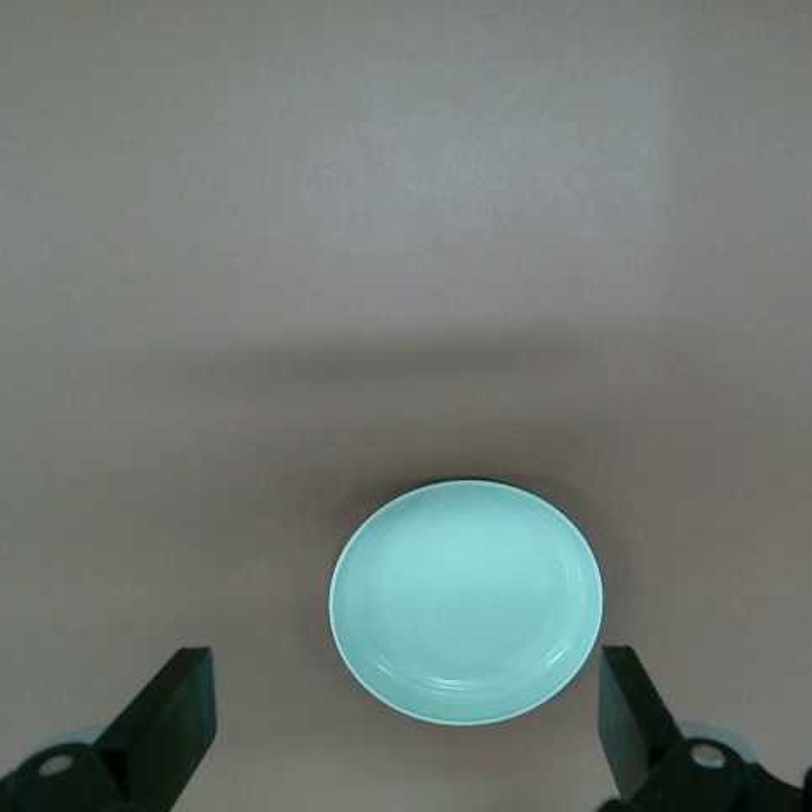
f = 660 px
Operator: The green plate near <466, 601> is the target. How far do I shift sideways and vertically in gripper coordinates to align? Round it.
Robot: It's 0.02 m right and 0.11 m down in the gripper's frame.
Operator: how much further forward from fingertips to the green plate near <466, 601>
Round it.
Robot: 0.32 m along the approach axis.
